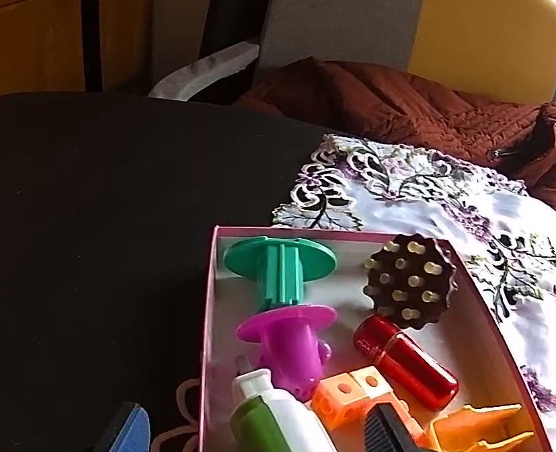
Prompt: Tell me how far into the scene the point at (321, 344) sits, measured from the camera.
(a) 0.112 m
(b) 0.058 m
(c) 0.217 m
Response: (c)

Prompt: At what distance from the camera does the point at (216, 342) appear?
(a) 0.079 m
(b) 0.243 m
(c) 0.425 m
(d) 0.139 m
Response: (b)

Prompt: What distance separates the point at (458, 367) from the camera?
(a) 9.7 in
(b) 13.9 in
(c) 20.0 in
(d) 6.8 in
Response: (a)

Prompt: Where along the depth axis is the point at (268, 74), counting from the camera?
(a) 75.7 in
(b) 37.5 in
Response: (b)

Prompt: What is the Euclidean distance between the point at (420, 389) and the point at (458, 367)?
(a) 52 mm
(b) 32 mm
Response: (a)

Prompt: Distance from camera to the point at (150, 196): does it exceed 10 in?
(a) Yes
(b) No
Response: (a)

